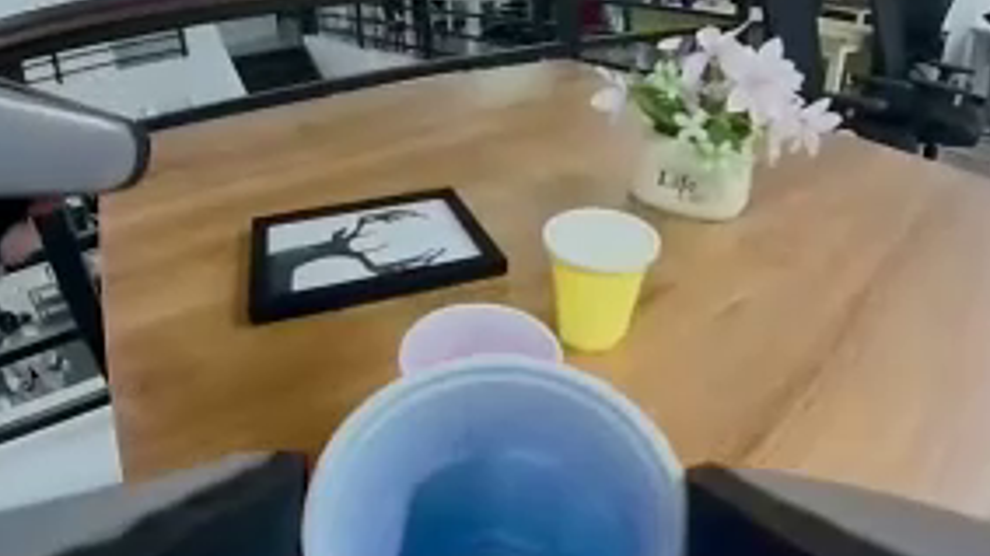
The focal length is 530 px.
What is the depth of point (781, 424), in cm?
27.8
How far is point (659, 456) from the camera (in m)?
0.093
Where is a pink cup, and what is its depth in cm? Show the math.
Pixel: (481, 340)
Edge pixels: (401, 343), (551, 328)
Apparent span = sqrt((551 - 401)^2 + (343 - 328)^2) = 151 px
Actual span: about 7.3 cm
Depth = focal length * actual span / apparent span = 530 * 7.3 / 151 = 25.6 cm
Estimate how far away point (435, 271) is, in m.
0.418
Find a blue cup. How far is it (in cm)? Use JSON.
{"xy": [495, 543], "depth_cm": 10.5}
